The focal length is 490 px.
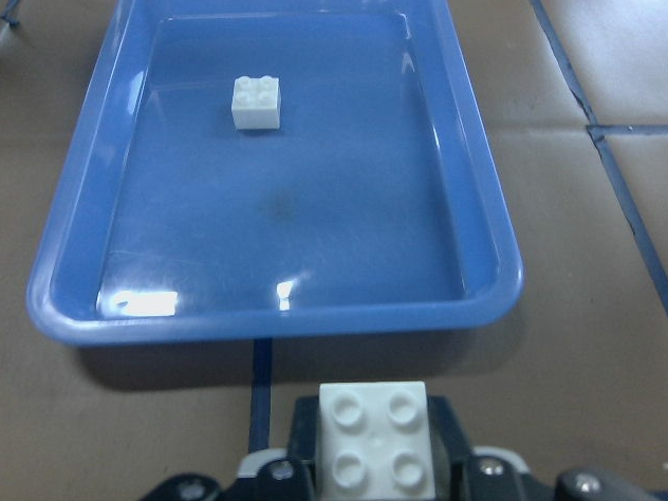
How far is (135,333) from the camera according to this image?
0.243m

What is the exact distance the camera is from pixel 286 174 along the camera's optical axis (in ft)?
1.100

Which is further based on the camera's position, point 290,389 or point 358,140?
point 358,140

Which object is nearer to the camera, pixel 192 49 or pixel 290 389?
pixel 290 389

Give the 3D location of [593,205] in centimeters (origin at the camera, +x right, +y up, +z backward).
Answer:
(17.2, 3.0, -32.1)

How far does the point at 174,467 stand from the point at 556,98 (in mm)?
364

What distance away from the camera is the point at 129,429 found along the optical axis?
247 millimetres

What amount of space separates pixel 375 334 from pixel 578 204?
0.167 m

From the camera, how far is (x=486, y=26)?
1.410ft

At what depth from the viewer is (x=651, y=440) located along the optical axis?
24.2 cm

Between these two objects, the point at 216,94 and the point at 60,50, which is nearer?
the point at 216,94

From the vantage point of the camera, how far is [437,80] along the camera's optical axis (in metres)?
0.357

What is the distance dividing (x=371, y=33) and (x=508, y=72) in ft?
0.395

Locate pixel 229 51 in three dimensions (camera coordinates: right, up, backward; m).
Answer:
(-0.087, 0.166, -0.407)

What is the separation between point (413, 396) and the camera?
14.4 centimetres

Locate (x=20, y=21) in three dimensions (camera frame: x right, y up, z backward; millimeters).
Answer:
(-280, 204, -434)

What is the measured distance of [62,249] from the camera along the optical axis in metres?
0.271

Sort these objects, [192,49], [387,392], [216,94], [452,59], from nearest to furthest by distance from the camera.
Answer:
[387,392] → [452,59] → [216,94] → [192,49]

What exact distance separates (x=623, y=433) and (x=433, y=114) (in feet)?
0.774

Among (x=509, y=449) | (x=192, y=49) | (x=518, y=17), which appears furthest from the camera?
(x=518, y=17)

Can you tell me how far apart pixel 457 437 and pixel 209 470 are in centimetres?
15.4

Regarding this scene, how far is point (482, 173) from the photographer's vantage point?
0.979 feet

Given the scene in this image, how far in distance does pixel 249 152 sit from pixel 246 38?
13.1 cm
